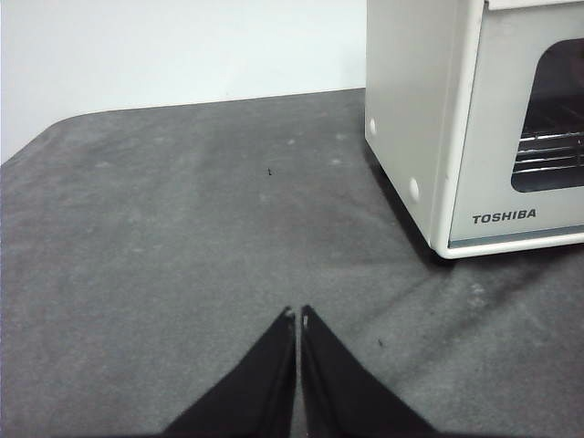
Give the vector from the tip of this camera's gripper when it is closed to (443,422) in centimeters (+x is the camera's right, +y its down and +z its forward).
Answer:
(7.3, 7.5, 7.6)

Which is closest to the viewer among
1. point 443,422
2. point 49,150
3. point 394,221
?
point 443,422

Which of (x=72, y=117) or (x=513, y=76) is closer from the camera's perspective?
(x=513, y=76)

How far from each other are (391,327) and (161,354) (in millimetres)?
145

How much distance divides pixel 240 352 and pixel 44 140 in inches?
20.02

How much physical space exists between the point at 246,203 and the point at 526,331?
0.256m

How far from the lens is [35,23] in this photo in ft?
1.941

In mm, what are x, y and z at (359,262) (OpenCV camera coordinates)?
(46, 33, 318)

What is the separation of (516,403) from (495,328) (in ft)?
0.165

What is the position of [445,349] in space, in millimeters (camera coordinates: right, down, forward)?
(86, 77, 245)

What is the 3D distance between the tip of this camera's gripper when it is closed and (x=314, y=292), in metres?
0.164

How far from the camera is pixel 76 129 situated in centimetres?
62.4

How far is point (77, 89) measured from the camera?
64.8 centimetres

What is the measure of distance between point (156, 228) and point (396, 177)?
21.8 centimetres

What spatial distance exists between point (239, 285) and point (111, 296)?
94 millimetres

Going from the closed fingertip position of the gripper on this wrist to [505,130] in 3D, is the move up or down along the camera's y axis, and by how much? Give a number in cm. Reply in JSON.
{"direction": "up", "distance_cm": 7.6}

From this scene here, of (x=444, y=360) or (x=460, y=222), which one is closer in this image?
(x=444, y=360)

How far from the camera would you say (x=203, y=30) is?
61.8cm

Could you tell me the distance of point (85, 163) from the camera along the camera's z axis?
0.514 m

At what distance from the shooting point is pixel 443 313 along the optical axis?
268 millimetres

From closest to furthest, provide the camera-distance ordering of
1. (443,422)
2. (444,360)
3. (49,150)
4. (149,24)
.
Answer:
(443,422), (444,360), (49,150), (149,24)

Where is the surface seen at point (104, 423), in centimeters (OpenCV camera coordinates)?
(-10.4, 11.0, 22.3)

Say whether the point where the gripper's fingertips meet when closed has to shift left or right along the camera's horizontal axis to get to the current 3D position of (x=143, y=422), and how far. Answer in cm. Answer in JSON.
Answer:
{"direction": "left", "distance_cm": 8.2}

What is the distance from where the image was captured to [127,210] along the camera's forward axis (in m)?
0.410

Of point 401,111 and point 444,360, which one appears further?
point 401,111

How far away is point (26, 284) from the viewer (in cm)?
32.6

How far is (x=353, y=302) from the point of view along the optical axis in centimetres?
28.3
